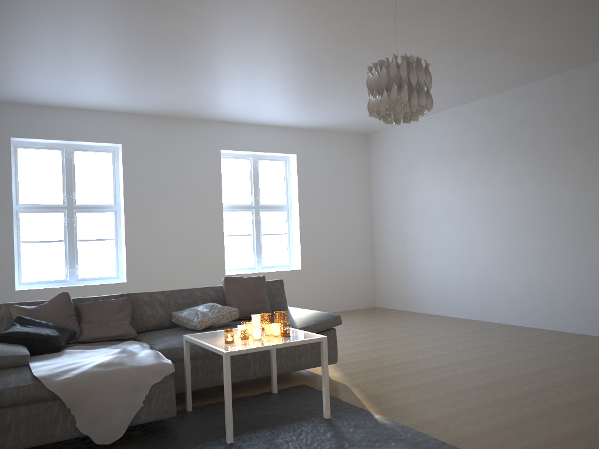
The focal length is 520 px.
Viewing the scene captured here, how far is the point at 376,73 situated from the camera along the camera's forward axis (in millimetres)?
2745

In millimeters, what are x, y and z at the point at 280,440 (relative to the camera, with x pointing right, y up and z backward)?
(-104, -1142, -2848)

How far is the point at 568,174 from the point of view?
18.1ft

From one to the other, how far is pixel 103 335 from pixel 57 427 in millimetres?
1098

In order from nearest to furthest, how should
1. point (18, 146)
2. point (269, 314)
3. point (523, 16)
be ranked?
point (269, 314)
point (523, 16)
point (18, 146)

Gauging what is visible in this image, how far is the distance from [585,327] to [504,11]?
3.36m

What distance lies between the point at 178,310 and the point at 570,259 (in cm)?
410

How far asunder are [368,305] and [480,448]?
564 centimetres

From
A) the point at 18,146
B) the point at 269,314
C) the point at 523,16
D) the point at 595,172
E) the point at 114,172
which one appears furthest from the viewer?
the point at 114,172

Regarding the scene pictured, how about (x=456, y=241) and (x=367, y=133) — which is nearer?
(x=456, y=241)

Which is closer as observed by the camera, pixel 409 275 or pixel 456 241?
pixel 456 241

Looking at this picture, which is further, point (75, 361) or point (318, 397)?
point (318, 397)

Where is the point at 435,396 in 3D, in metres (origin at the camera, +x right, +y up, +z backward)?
(0.93, -1.12, -3.54)

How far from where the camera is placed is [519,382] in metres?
3.78

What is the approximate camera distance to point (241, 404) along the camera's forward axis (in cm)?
353

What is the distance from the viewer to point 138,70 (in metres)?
4.93

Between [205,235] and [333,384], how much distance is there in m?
3.55

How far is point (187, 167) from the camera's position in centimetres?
684

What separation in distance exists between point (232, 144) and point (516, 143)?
12.0 ft

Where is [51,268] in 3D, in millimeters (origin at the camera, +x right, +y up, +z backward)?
(-2965, -422, -6193)

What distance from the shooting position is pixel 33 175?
241 inches

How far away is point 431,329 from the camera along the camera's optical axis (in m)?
6.11

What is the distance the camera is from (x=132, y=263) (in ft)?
21.1
